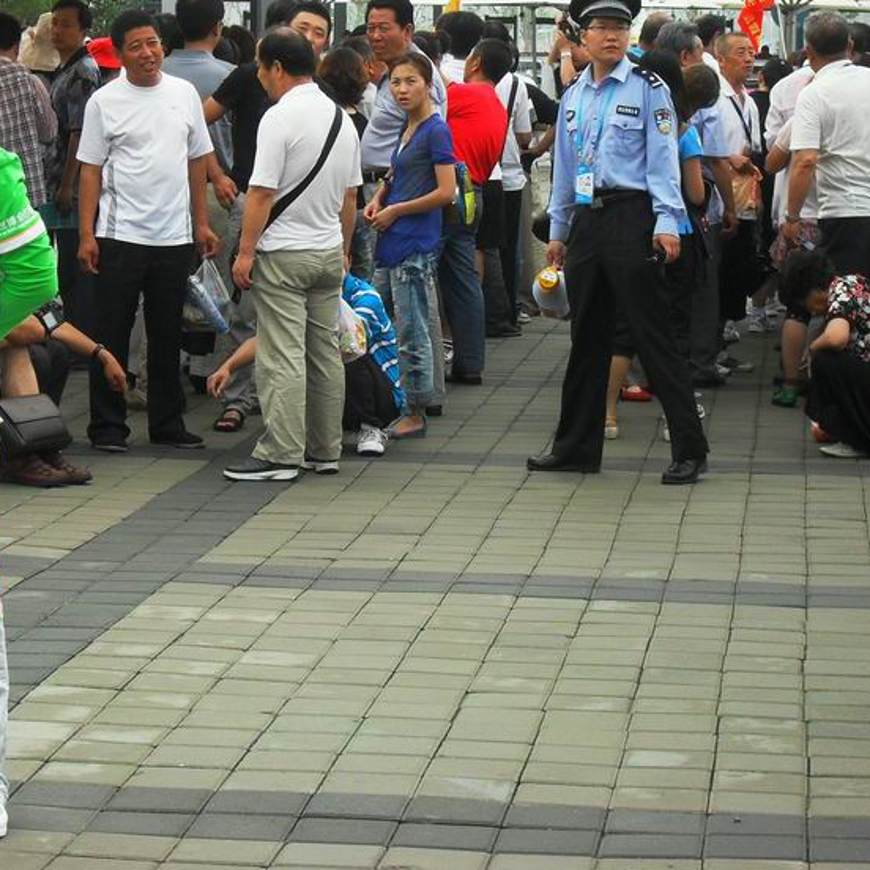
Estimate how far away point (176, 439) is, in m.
13.00
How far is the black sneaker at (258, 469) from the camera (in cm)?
1221.6
